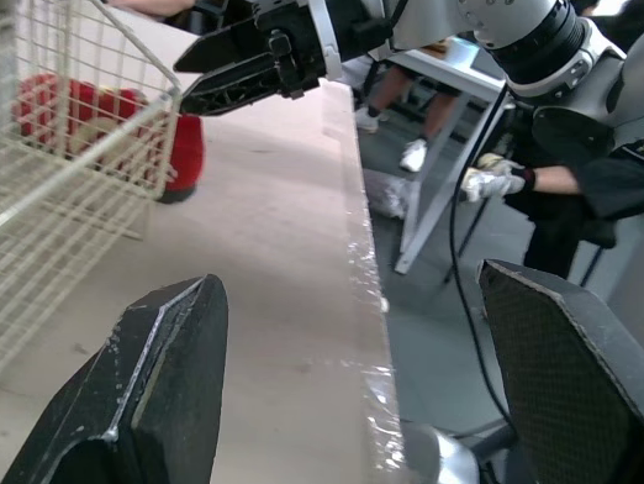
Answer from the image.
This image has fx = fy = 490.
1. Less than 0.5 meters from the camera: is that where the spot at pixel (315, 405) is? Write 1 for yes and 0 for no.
1
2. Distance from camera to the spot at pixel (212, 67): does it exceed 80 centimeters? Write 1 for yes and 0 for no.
0
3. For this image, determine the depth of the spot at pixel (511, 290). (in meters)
Approximately 0.091 meters.
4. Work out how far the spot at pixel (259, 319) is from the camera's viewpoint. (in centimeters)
About 30.1 centimeters from the camera.
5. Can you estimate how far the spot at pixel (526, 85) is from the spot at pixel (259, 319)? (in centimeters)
Best guess: 24.3 centimeters.
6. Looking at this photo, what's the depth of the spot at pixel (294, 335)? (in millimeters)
300 millimeters.
